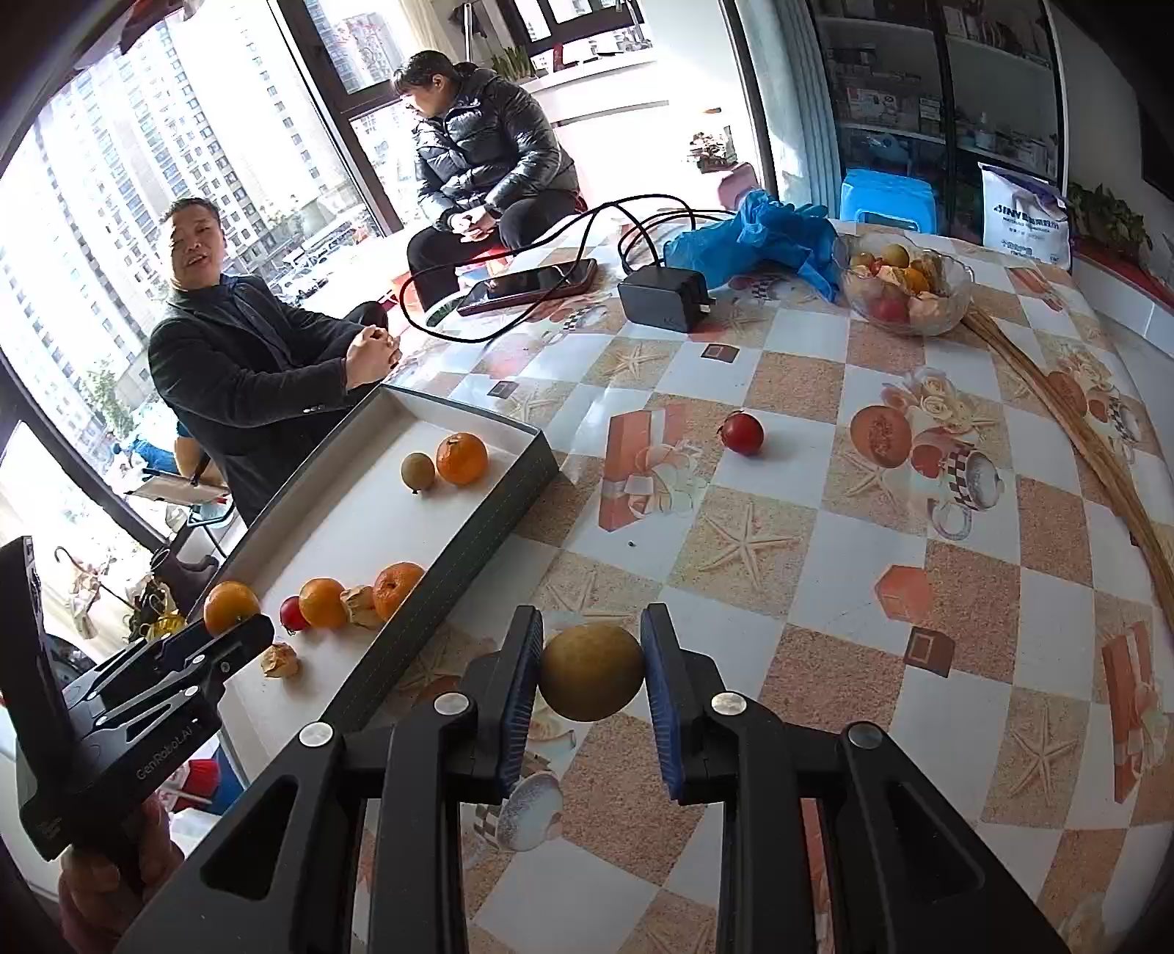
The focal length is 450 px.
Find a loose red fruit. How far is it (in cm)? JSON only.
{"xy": [743, 431], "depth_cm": 24.2}
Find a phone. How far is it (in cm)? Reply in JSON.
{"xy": [529, 285], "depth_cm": 46.7}
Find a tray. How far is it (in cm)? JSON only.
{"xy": [345, 529], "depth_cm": 31.3}
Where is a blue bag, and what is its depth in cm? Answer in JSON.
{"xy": [764, 235], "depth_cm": 31.0}
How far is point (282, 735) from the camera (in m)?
0.216
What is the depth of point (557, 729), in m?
0.190
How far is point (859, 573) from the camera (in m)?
0.191
